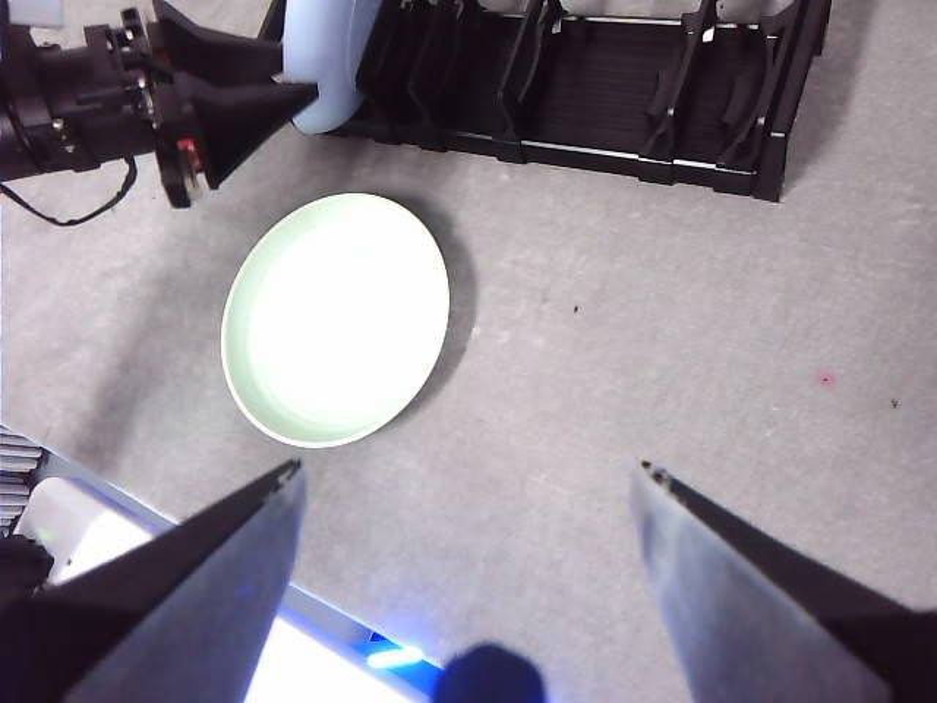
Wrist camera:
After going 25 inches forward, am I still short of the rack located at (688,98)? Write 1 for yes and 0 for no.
0
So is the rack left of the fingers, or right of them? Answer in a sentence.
For alignment with the rack, the direction of travel is right.
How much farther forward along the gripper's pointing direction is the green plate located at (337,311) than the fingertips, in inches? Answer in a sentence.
To be level with the green plate, the gripper must still advance 15.4 inches.
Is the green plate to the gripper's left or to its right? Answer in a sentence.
Relative to my fingers, the green plate is on my left.
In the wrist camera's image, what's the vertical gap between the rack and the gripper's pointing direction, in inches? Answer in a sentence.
On the wrist cam picture, the rack is away from where the fingers aim, vertically, by 2.7 inches up.
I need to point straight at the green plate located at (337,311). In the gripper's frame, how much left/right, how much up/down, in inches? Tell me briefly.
Go 4.5 inches left and 3.6 inches down.
